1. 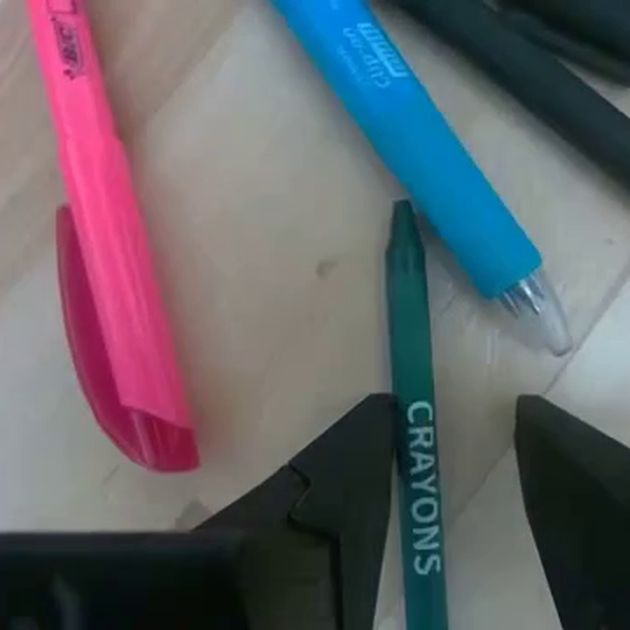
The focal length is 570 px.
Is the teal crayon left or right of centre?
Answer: Right.
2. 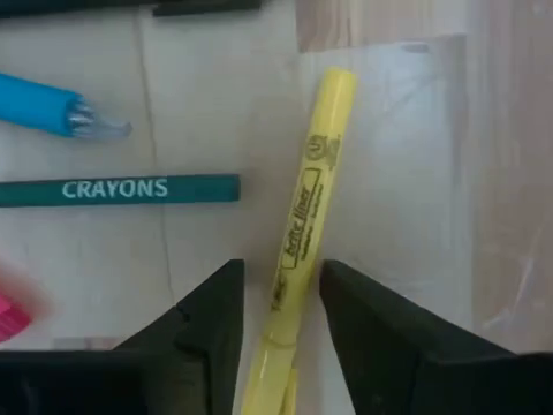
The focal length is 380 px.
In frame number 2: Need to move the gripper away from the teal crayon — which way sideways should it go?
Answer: Right.
